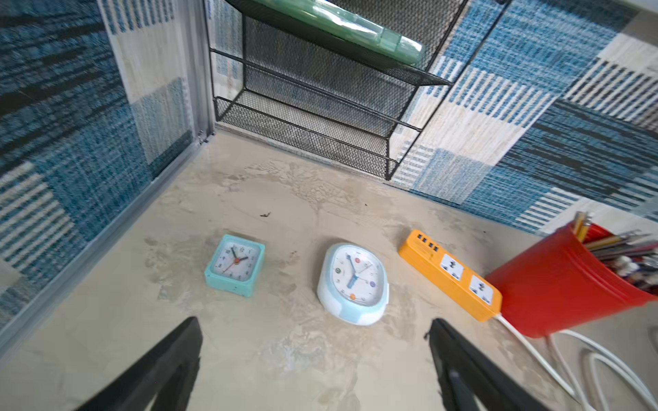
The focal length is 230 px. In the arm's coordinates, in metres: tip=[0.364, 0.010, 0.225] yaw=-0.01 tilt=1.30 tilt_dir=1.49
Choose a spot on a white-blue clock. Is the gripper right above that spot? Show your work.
White-blue clock: at (353, 286)
Where the gripper would land: (268, 407)
Error right in the picture ≈ 0.090 m
Error up in the picture ≈ 0.114 m
Picture right, in the arm's axes = (cos(yaw), sin(yaw)) = (cos(-0.01), sin(-0.01)) = (1.000, -0.010)
Picture up, in the arm's axes = (-sin(yaw), cos(yaw)) = (0.010, 1.000)
Move = error right × picture right + error up × picture up = 0.090 × (1.000, -0.010) + 0.114 × (0.010, 1.000) = (0.091, 0.113) m
Target = tip + move = (0.364, 0.010) + (0.091, 0.113) = (0.455, 0.123) m
Length of the move = √(0.091² + 0.113²) = 0.145 m
Lined up (within 0.02 m)? 0.145 ≥ 0.02, so no
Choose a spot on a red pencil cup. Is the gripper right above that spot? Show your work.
Red pencil cup: at (558, 287)
Where the gripper would land: (268, 407)
Error right in the picture ≈ 0.359 m
Error up in the picture ≈ 0.114 m
Picture right, in the arm's axes = (cos(yaw), sin(yaw)) = (cos(-0.01), sin(-0.01)) = (1.000, -0.010)
Picture up, in the arm's axes = (-sin(yaw), cos(yaw)) = (0.010, 1.000)
Move = error right × picture right + error up × picture up = 0.359 × (1.000, -0.010) + 0.114 × (0.010, 1.000) = (0.360, 0.110) m
Target = tip + move = (0.364, 0.010) + (0.360, 0.110) = (0.724, 0.120) m
Length of the move = √(0.360² + 0.110²) = 0.376 m
Lined up (within 0.02 m)? 0.376 ≥ 0.02, so no
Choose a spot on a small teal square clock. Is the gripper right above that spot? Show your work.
Small teal square clock: at (236, 263)
Where the gripper would land: (268, 407)
Error right in the picture ≈ -0.063 m
Error up in the picture ≈ 0.125 m
Picture right, in the arm's axes = (cos(yaw), sin(yaw)) = (cos(-0.01), sin(-0.01)) = (1.000, -0.010)
Picture up, in the arm's axes = (-sin(yaw), cos(yaw)) = (0.010, 1.000)
Move = error right × picture right + error up × picture up = -0.063 × (1.000, -0.010) + 0.125 × (0.010, 1.000) = (-0.062, 0.126) m
Target = tip + move = (0.364, 0.010) + (-0.062, 0.126) = (0.302, 0.136) m
Length of the move = √((-0.062)² + 0.126²) = 0.140 m
Lined up (within 0.02 m)? 0.140 ≥ 0.02, so no
